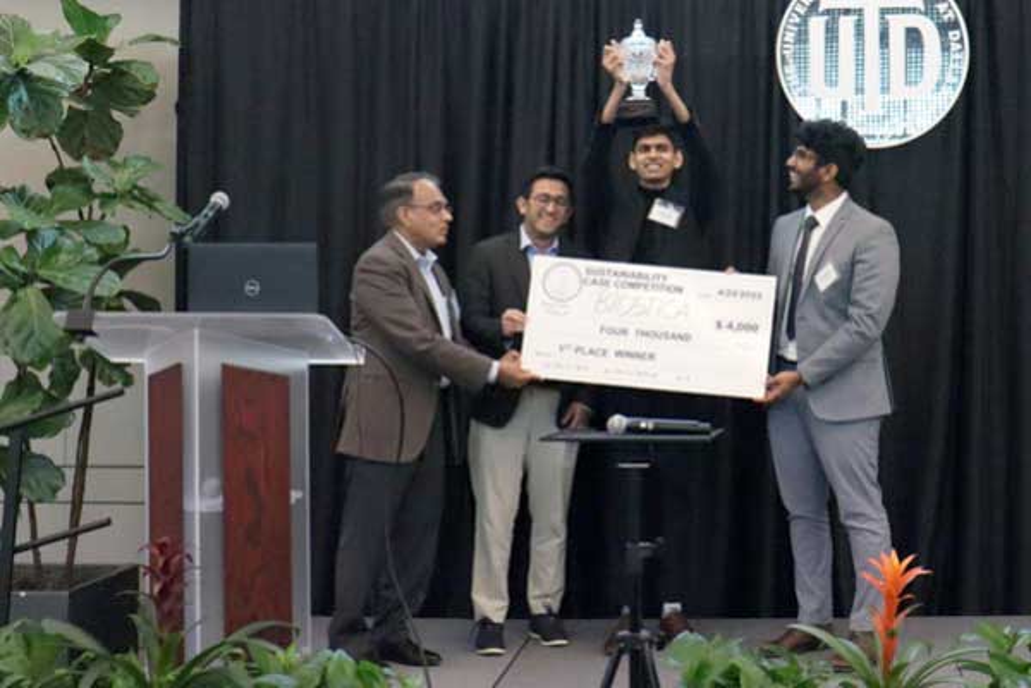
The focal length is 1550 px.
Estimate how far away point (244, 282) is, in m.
3.203
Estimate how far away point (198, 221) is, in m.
2.918
